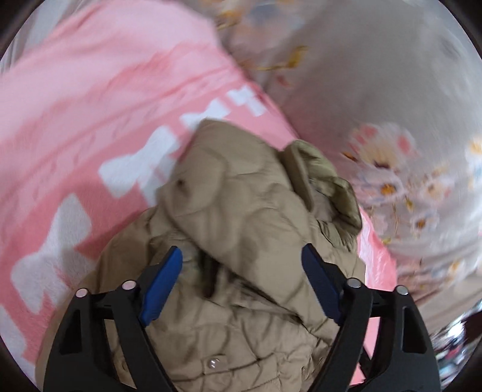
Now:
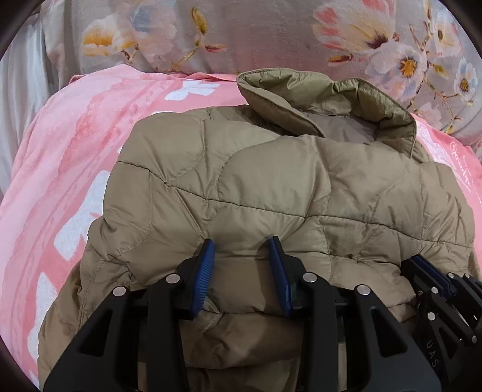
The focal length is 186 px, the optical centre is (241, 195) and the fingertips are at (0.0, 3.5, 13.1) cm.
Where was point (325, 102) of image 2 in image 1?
[320, 182]
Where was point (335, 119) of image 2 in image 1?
[319, 195]
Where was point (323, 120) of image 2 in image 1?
[312, 191]
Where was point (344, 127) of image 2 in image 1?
[321, 204]
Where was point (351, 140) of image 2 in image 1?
[319, 214]
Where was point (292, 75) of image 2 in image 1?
[319, 158]
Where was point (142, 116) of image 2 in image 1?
[206, 96]
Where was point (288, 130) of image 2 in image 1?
[294, 187]
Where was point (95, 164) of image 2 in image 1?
[154, 110]
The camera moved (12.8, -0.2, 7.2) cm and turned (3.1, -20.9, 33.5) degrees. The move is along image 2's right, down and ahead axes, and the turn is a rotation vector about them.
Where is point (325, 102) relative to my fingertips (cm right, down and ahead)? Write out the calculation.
Same point in image 1: (320, 182)
Lens distortion: too large to triangulate
Estimated depth ≈ 23.4 cm
Right of the camera ≈ 12.7 cm
Down from the camera ≈ -13.9 cm
From the fingertips = (right, down, depth) - fingertips = (12.7, -13.9, 23.4) - (0.0, 3.5, 13.1) = (12.7, -17.4, 10.3) cm
Is that point where the fingertips would close? no
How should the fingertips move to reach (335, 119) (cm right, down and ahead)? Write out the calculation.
Same point in image 1: (319, 195)
Lens distortion: too large to triangulate
Estimated depth ≈ 23.3 cm
Right of the camera ≈ 13.9 cm
Down from the camera ≈ -11.2 cm
From the fingertips = (right, down, depth) - fingertips = (13.9, -11.2, 23.3) - (0.0, 3.5, 13.1) = (13.9, -14.7, 10.2) cm
Is that point where the fingertips would close? no
